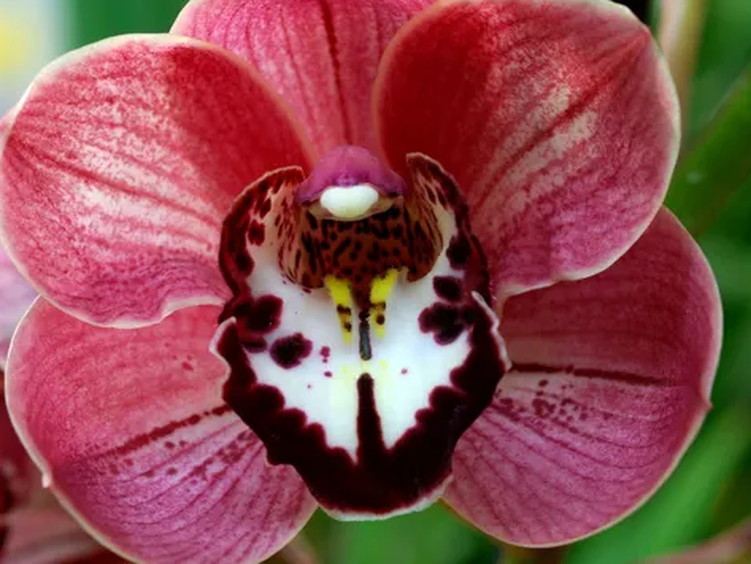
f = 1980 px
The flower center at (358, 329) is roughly 30 mm across.
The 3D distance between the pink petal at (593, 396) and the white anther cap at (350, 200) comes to 38 mm.
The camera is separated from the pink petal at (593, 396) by 226 mm.
